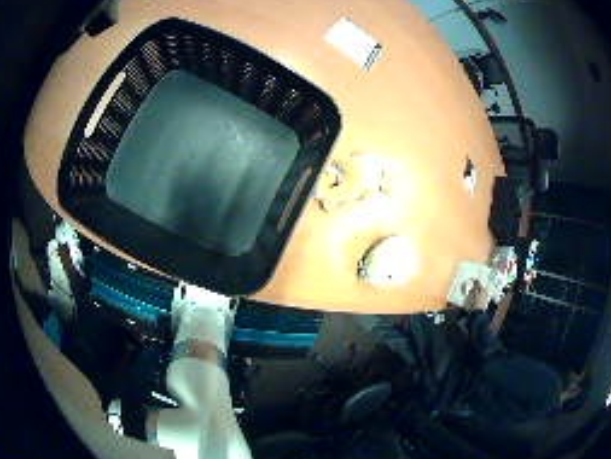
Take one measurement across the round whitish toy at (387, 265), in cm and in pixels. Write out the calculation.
True size ≈ 11.6 cm
Opposite edges: (387, 237), (387, 286)
Size in the image = 286 − 237 = 49 px
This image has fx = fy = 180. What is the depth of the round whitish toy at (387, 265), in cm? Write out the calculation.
Distance from the camera = focal length × true size / size in the image = 180 × 11.6 / 49 = 42.6 cm
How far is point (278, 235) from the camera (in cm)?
24.5
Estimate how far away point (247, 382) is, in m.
0.429
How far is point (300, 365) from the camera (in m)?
1.316
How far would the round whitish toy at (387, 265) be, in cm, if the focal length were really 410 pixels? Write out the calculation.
Distance from the camera = focal length × true size / size in the image = 410 × 11.6 / 49 = 97.1 cm
